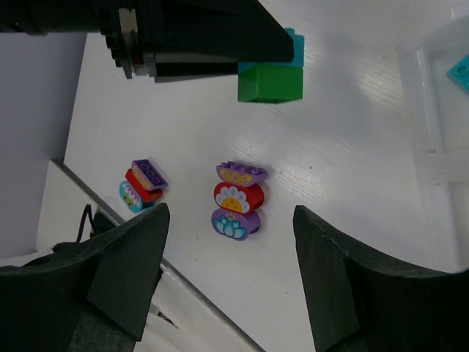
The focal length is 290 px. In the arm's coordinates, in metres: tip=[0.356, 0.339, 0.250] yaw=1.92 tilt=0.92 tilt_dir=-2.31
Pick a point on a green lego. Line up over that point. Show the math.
Green lego: at (267, 83)
Where the gripper would land: (338, 173)
Gap right in the picture ≈ 0.002 m
Gap up in the picture ≈ 0.070 m
Picture right, in the arm's axes = (cos(yaw), sin(yaw)) = (cos(1.92), sin(1.92)) = (-0.342, 0.940)
Picture up, in the arm's axes = (-sin(yaw), cos(yaw)) = (-0.940, -0.342)
Move = gap right · picture right + gap up · picture up = 0.002 · (-0.342, 0.940) + 0.070 · (-0.940, -0.342) = (-0.066, -0.022) m
Goal = tip + move = (0.356, 0.339) + (-0.066, -0.022) = (0.290, 0.317) m
Distance to move = √((-0.066)² + (-0.022)²) = 0.070 m
Lined up before moving (within 0.02 m)? 0.070 ≥ 0.02, so no
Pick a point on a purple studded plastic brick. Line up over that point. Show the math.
Purple studded plastic brick: at (238, 174)
Where the gripper would land: (338, 173)
Gap right in the picture ≈ -0.120 m
Gap up in the picture ≈ -0.003 m
Picture right, in the arm's axes = (cos(yaw), sin(yaw)) = (cos(1.92), sin(1.92)) = (-0.342, 0.940)
Picture up, in the arm's axes = (-sin(yaw), cos(yaw)) = (-0.940, -0.342)
Move = gap right · picture right + gap up · picture up = -0.120 · (-0.342, 0.940) + (-0.003) · (-0.940, -0.342) = (0.044, -0.112) m
Goal = tip + move = (0.356, 0.339) + (0.044, -0.112) = (0.400, 0.227) m
Distance to move = √(0.044² + (-0.112)²) = 0.120 m
Lined up before moving (within 0.02 m)? 0.120 ≥ 0.02, so no
